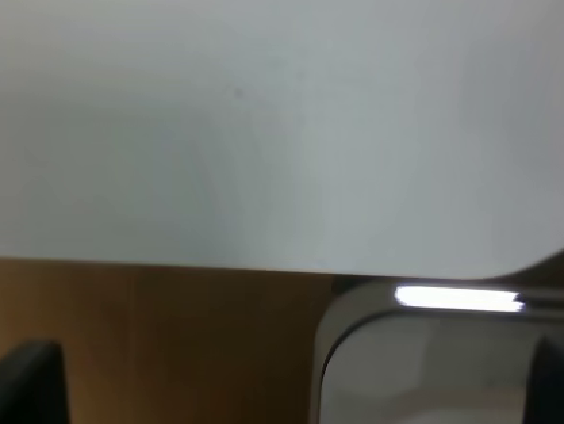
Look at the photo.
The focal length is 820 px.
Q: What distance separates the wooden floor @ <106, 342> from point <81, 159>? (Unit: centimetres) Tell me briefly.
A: The direct distance between the wooden floor @ <106, 342> and point <81, 159> works out to 6.7 centimeters.
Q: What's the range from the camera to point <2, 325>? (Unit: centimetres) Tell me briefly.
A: The depth of point <2, 325> is 30.2 centimeters.
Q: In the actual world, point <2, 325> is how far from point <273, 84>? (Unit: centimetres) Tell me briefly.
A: A straight line from point <2, 325> to point <273, 84> would be 13.3 centimeters long.
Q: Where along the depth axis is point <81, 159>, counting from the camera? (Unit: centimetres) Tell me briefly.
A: The distance between the lens and point <81, 159> is 29.0 centimeters.
